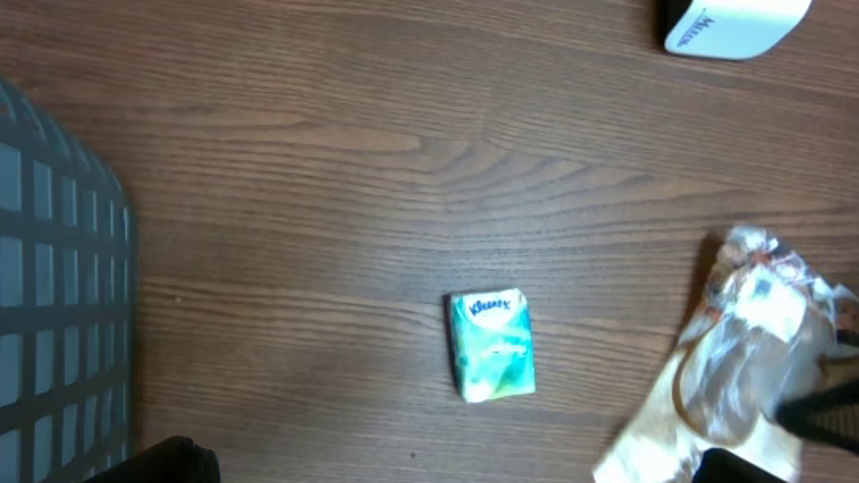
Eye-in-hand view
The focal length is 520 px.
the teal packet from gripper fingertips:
264 millimeters
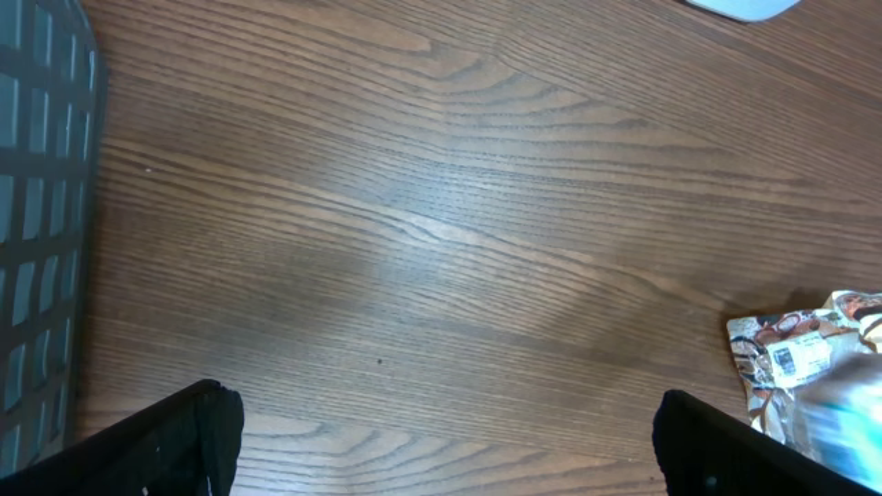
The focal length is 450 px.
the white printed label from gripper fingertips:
420 millimeters
